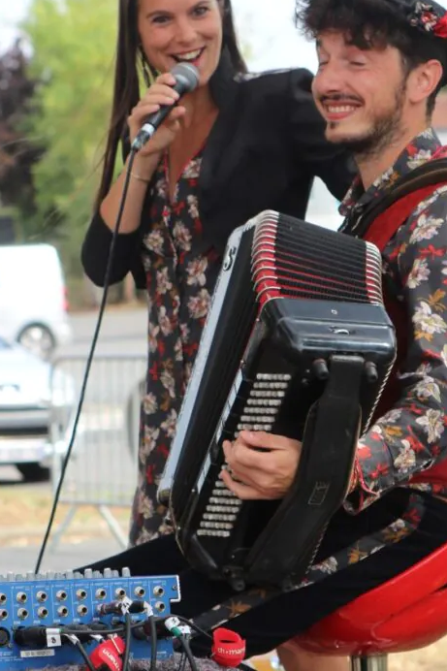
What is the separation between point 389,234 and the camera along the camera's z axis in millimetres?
5834

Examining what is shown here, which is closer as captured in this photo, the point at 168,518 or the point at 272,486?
the point at 272,486

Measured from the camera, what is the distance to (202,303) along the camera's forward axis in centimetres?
699

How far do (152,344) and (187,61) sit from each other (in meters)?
0.72

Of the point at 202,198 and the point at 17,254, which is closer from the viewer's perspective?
the point at 202,198

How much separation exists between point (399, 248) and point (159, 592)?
0.93m

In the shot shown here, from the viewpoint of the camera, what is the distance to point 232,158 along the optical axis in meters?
7.05

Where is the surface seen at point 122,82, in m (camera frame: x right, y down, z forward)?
(-0.26, -0.66, 7.60)

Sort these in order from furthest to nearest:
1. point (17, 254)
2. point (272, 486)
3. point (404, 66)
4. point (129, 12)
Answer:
1. point (17, 254)
2. point (129, 12)
3. point (404, 66)
4. point (272, 486)

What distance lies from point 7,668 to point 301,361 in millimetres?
754

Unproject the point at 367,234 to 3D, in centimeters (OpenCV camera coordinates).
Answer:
(30, -21, 596)

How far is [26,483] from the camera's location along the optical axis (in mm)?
24621

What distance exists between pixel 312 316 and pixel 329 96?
1.42m

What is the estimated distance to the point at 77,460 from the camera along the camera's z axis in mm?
18378

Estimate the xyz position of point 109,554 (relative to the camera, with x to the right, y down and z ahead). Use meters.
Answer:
(-0.68, 1.30, 17.23)

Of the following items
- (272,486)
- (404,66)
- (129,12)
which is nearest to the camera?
(272,486)

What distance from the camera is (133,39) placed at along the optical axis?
752 cm

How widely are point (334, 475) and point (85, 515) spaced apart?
16.3 m

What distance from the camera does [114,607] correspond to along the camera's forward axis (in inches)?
201

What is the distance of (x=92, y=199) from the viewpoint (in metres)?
7.73

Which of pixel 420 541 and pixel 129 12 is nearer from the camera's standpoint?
pixel 420 541

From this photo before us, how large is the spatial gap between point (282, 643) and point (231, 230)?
4.99ft

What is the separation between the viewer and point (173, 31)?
728cm
